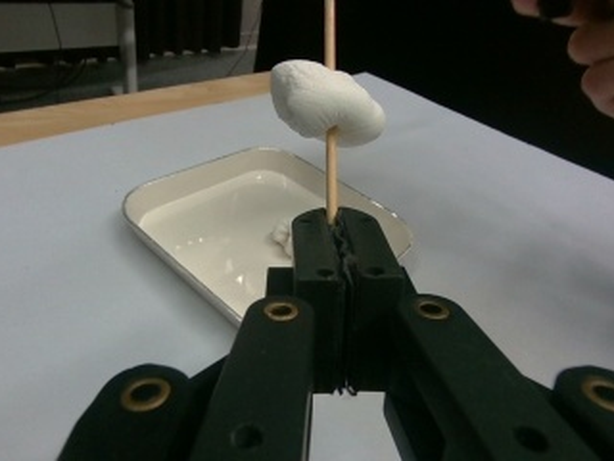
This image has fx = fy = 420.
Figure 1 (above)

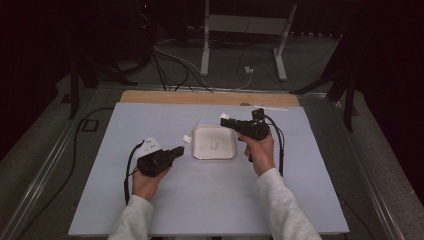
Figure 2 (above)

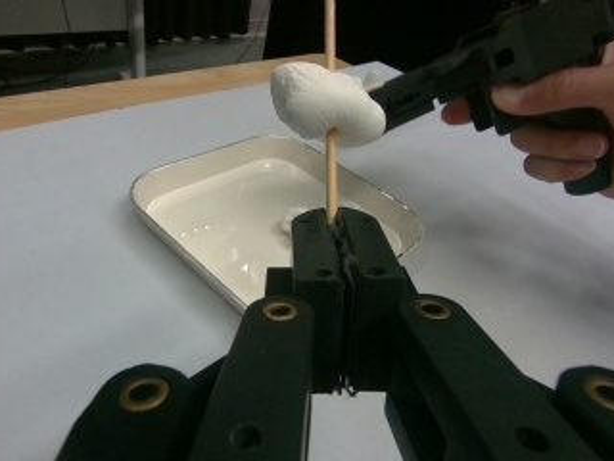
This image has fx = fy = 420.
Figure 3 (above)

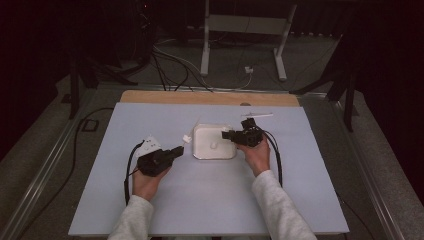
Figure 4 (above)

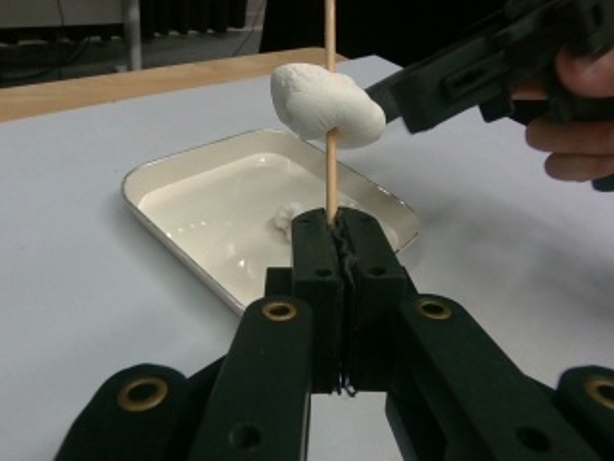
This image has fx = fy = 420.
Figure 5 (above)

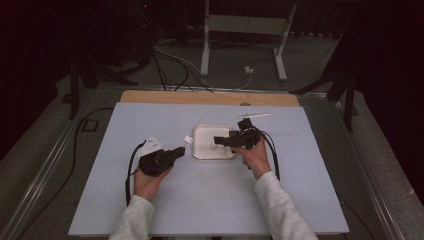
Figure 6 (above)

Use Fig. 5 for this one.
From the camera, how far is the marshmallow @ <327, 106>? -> Roughly 0.087m from the viewpoint.
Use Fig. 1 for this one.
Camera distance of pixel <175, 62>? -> Somewhere near 2.193m.
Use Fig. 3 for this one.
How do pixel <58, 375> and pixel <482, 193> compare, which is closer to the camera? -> It's pixel <58, 375>.
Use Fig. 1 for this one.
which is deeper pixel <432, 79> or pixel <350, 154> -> Pixel <432, 79> is deeper.
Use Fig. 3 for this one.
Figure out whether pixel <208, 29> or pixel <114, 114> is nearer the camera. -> Pixel <114, 114> is in front.
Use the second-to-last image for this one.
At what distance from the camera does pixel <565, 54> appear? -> The camera is 0.178m from pixel <565, 54>.
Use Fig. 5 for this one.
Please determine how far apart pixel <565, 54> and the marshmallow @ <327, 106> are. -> ~0.147m
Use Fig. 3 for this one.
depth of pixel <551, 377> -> Around 0.233m.
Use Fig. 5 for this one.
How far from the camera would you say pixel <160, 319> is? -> I'd say 0.204m.
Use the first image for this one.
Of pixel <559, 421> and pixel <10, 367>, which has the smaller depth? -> Pixel <559, 421> is nearer the lens.
